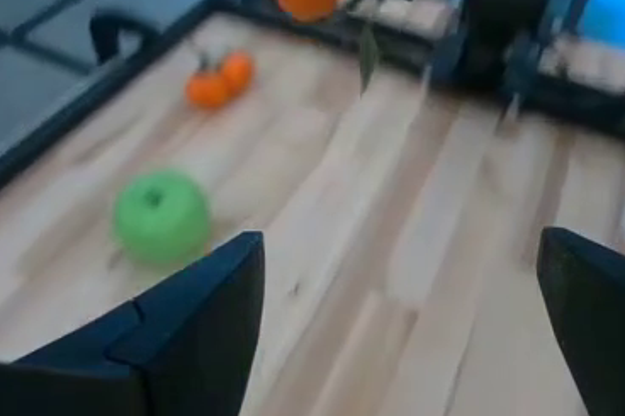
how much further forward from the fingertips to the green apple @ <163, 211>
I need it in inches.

Roughly 11.8 in ahead of the tips.

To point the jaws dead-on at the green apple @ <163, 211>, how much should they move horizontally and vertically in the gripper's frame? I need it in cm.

Aligning the claw with the green apple @ <163, 211> in the gripper's frame takes 16.1 cm to the left and 13.2 cm down.

